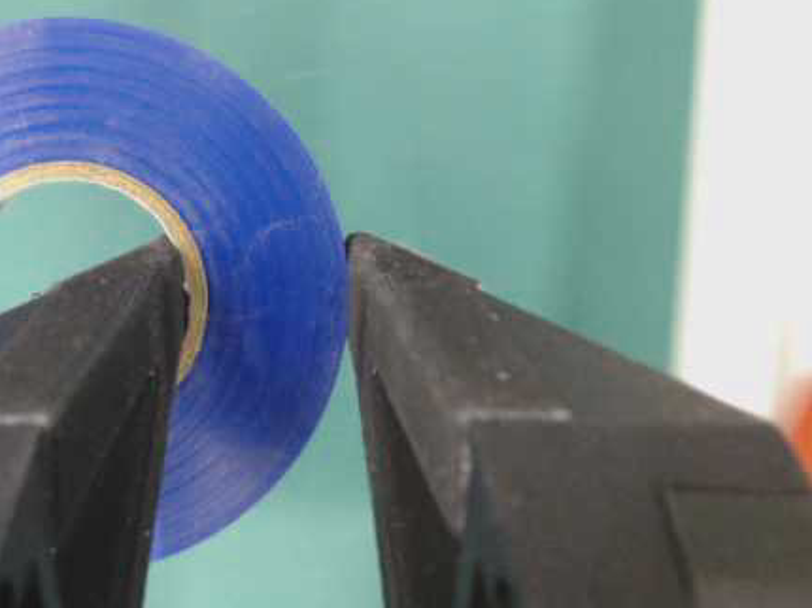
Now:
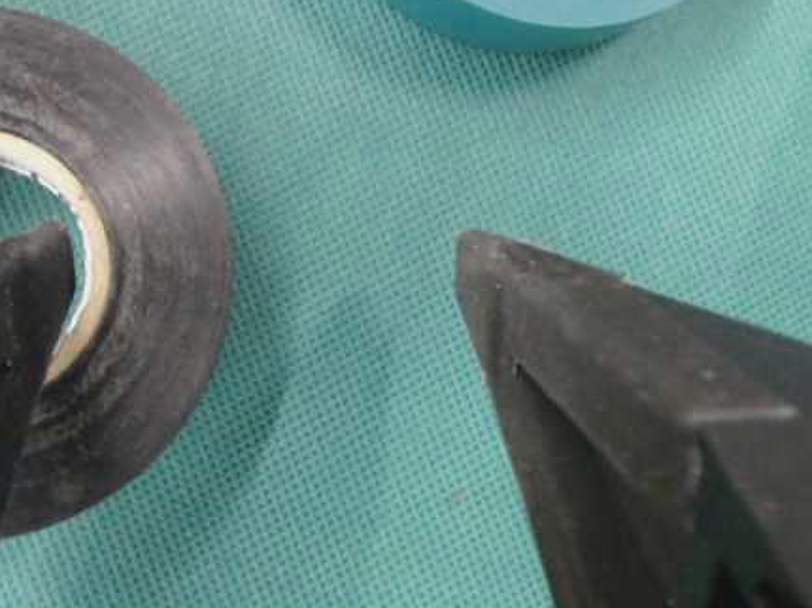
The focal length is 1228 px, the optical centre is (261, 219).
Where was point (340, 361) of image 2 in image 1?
out of view
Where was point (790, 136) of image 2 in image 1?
out of view
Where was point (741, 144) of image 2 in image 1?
out of view
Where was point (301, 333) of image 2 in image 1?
out of view
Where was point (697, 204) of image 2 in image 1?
out of view
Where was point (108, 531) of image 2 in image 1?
out of view
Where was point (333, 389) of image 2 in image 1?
out of view
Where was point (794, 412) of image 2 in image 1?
on the gripper
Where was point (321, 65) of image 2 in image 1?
out of view
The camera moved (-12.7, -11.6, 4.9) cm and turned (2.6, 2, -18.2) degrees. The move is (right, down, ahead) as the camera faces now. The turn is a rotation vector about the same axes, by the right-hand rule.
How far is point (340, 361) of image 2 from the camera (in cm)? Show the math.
Match in image 1: out of view, so can't triangulate
Depth by eye ≈ 18.4 cm
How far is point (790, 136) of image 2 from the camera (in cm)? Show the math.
Match in image 1: out of view, so can't triangulate
Depth by eye ≈ 19.7 cm
